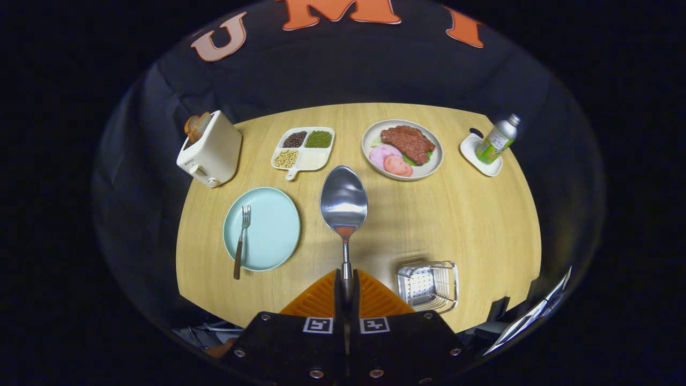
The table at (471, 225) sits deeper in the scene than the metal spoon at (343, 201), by 164 mm.
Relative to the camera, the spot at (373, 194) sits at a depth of 368 mm.
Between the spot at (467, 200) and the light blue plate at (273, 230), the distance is 438 mm.
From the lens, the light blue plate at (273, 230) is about 346 mm away.
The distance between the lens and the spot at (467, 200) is 334 mm.
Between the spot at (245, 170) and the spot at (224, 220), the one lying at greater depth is the spot at (245, 170).
